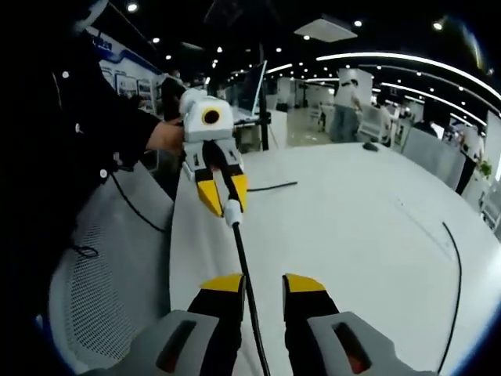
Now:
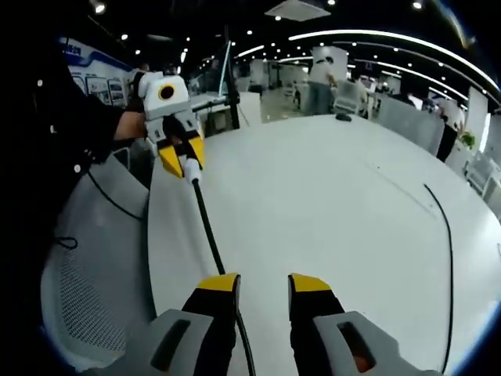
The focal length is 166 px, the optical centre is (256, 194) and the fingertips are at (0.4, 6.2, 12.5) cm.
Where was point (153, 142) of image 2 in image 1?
[191, 170]
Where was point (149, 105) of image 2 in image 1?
[190, 126]
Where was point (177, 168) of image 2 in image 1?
[216, 205]
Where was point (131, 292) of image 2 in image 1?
[147, 303]
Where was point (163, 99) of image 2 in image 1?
[207, 123]
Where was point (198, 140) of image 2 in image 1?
[241, 178]
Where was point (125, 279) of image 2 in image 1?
[143, 290]
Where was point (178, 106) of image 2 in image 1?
[220, 133]
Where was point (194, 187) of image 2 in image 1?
[233, 229]
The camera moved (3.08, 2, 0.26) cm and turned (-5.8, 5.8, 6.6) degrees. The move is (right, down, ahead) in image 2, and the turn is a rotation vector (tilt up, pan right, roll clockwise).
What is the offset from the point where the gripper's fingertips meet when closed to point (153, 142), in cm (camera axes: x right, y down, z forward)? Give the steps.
Match in image 1: (191, 170)
Lens distortion: too large to triangulate
Depth ≈ 19.4 cm
Right of the camera ≈ -14.4 cm
Down from the camera ≈ -7.2 cm
From the fingertips = (right, down, depth) - fingertips = (-14.4, -7.2, 19.4) - (0.4, 6.2, 12.5) = (-14.8, -13.4, 6.9) cm
Is that point where the fingertips would close? no
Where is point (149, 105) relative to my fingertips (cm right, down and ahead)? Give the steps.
Match in image 1: (190, 126)
Lens distortion: too large to triangulate
Depth ≈ 18.9 cm
Right of the camera ≈ -16.4 cm
Down from the camera ≈ -13.6 cm
From the fingertips = (right, down, depth) - fingertips = (-16.4, -13.6, 18.9) - (0.4, 6.2, 12.5) = (-16.8, -19.8, 6.4) cm
Is that point where the fingertips would close? no
